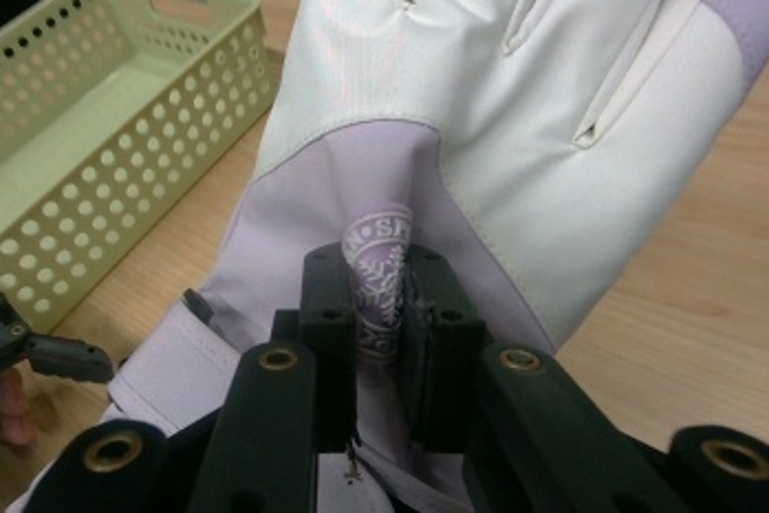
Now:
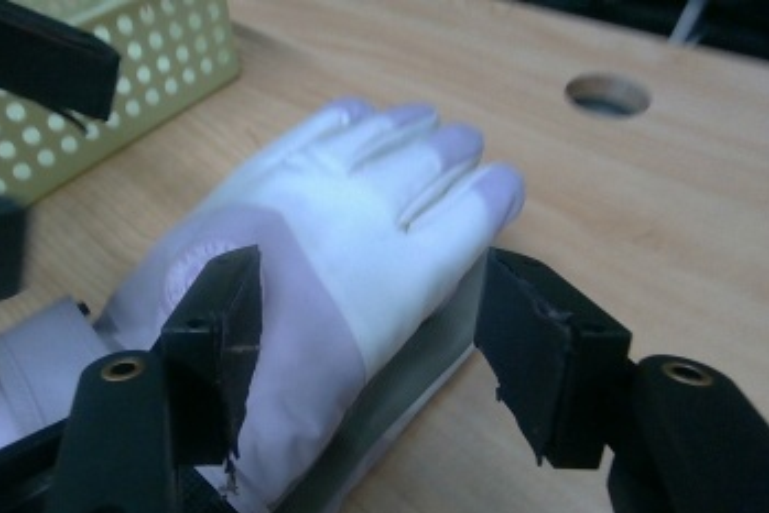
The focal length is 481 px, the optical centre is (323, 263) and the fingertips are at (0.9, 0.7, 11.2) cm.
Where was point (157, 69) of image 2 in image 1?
[203, 124]
